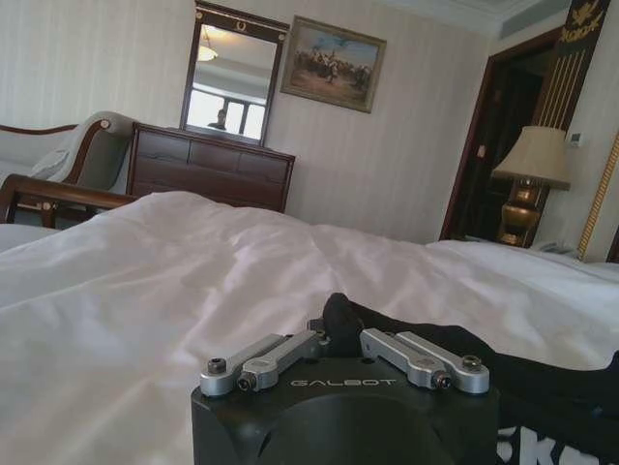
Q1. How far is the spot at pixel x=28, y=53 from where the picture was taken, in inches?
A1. 112.4 inches.

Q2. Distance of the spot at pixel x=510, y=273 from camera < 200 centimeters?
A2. Yep.

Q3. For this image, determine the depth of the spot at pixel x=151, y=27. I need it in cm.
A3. 294.2 centimeters.

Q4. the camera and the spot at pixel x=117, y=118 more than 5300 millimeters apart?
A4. Nope.

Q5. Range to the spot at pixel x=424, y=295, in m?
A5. 0.726 meters.

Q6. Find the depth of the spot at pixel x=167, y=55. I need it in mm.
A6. 2998 millimeters.

